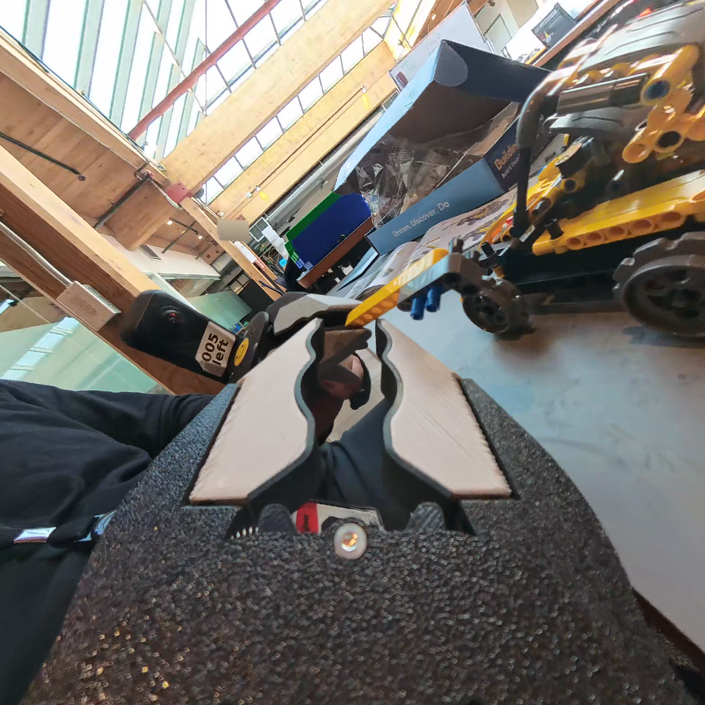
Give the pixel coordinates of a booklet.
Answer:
[404,259]

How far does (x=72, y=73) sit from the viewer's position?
12.111 feet

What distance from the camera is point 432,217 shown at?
50.1 cm

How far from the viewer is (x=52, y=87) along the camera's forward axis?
2512 millimetres

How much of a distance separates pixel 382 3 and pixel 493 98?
6447 mm

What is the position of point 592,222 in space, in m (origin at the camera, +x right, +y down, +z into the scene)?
(0.106, -0.057, 0.130)

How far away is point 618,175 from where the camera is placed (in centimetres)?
12.8

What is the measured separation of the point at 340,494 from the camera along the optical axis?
0.293m

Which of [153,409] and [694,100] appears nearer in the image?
[694,100]

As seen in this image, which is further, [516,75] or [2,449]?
[516,75]

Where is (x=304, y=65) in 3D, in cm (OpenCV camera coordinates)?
(-76.0, -454.6, 469.2)

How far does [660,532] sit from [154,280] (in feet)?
18.753

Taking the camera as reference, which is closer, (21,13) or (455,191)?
(455,191)

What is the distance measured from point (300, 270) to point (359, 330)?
3.433ft

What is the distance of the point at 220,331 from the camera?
25.6 centimetres

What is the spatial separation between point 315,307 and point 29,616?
0.233m

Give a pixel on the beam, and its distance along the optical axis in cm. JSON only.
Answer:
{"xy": [396, 295], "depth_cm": 12.5}

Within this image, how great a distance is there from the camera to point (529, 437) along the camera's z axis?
77mm

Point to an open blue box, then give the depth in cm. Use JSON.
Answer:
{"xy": [438, 153], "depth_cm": 52.1}

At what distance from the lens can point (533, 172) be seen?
37.9 centimetres
